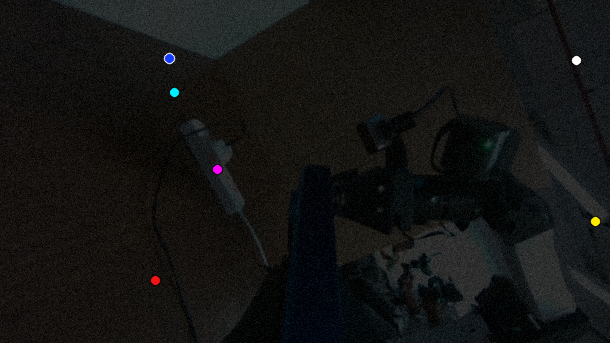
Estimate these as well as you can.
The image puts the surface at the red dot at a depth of 389 mm.
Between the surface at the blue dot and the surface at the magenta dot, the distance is 308 mm.
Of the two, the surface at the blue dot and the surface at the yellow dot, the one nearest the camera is the surface at the blue dot.
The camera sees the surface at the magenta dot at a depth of 624 mm.
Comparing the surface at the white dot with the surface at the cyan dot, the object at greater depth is the surface at the white dot.
